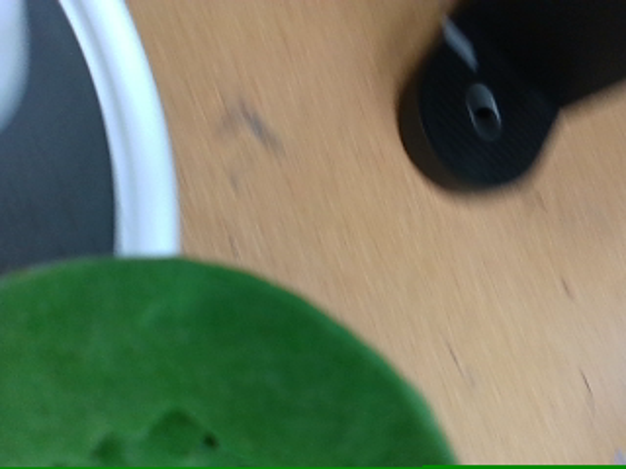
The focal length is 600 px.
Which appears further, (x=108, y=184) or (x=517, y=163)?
(x=517, y=163)

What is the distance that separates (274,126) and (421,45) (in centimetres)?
14.5

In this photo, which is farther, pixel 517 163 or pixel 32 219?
pixel 517 163

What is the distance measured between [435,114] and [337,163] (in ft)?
0.256

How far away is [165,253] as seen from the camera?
0.174 m

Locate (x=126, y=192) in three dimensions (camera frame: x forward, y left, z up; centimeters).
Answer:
(17.8, 5.8, 1.2)

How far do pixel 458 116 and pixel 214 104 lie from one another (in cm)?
17.4

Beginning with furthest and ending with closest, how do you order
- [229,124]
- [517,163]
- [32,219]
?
[517,163] > [229,124] > [32,219]

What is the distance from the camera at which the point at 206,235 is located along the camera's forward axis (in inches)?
14.54

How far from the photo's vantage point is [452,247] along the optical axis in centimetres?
44.8

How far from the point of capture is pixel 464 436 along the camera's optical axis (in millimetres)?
425

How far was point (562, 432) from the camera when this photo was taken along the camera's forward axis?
0.462 meters

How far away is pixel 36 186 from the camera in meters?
0.172

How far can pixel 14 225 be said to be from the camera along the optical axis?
0.552 ft

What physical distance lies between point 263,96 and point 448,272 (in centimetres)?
18.4

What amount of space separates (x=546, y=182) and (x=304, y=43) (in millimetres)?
231

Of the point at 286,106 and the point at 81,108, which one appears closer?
the point at 81,108

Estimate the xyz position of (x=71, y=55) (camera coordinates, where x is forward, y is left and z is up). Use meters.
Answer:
(0.177, 0.074, 0.052)

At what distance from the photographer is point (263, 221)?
0.387 metres

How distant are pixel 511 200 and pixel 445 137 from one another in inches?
3.69

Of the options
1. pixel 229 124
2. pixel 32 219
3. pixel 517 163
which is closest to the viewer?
pixel 32 219

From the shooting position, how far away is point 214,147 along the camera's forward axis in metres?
0.380

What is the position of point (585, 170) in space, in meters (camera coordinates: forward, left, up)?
(0.520, -0.227, 0.054)
